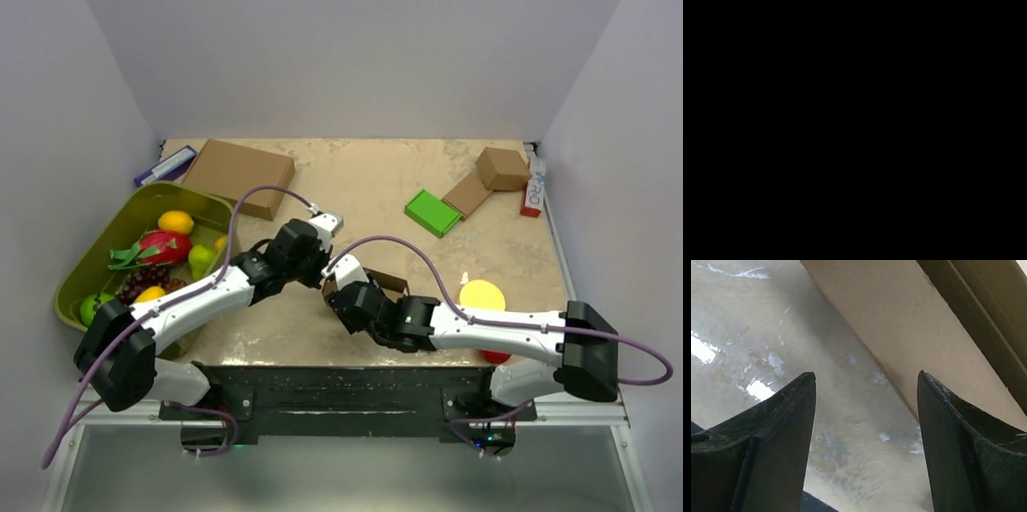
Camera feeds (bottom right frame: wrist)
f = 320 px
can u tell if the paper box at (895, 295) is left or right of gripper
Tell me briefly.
The paper box at (895, 295)? right.
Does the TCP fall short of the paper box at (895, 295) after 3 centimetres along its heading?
Yes.
